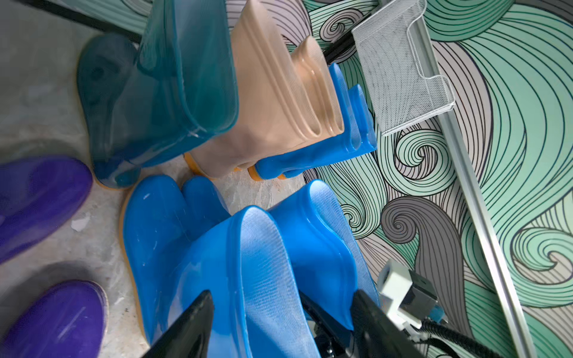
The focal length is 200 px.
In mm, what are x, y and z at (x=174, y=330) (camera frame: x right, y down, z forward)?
(-37, 48, 69)

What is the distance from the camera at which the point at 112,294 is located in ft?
0.909

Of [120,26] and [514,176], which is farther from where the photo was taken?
[514,176]

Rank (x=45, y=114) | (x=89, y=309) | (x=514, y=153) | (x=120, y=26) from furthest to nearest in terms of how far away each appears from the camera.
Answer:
1. (x=514, y=153)
2. (x=120, y=26)
3. (x=45, y=114)
4. (x=89, y=309)

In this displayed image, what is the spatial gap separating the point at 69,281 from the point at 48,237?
0.063 metres

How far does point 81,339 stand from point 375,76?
0.697 m

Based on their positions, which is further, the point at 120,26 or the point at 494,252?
the point at 494,252

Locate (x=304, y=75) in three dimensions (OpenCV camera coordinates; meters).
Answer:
(0.035, -0.164, 0.328)

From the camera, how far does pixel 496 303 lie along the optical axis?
0.489 metres

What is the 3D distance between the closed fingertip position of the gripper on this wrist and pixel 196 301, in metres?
0.038

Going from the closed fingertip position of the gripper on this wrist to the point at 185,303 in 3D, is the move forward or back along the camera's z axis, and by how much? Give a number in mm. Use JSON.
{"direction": "forward", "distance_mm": 81}

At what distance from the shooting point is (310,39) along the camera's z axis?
0.317 metres

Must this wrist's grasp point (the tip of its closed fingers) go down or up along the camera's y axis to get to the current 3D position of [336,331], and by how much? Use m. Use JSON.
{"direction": "down", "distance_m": 0.091}

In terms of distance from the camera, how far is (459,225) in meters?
0.514

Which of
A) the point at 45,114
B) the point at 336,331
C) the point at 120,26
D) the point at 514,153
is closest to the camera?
the point at 336,331

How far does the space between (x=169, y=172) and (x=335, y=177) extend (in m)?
0.533

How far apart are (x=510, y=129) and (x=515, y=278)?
32.1cm

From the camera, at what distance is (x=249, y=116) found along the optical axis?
0.957 ft

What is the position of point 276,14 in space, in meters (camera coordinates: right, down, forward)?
(-0.016, -0.380, 0.483)

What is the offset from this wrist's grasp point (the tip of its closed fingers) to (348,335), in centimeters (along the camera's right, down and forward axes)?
(6.9, 10.0, 11.6)

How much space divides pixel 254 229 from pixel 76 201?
26.3cm

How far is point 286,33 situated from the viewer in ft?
1.782

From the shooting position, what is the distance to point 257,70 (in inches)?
10.07

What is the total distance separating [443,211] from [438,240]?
0.251 feet

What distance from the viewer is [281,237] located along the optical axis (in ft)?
0.524

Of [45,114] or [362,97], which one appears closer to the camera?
[45,114]

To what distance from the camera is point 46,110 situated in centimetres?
27.6
